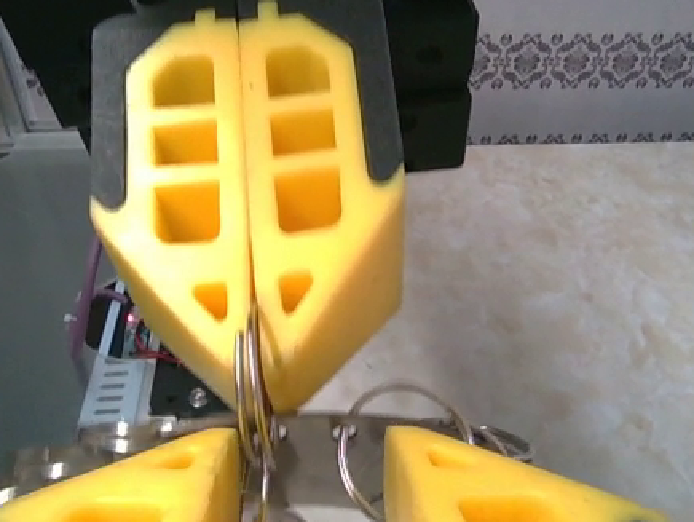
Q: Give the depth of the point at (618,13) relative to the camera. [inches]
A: Roughly 27.8 inches.
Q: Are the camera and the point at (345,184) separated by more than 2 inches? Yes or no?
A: Yes.
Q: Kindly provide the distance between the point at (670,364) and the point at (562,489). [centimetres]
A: Roughly 48.1 centimetres.
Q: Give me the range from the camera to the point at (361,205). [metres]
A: Roughly 0.097 metres.
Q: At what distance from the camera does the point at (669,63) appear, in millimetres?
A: Roughly 756 millimetres.
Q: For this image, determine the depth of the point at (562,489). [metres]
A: Roughly 0.074 metres.
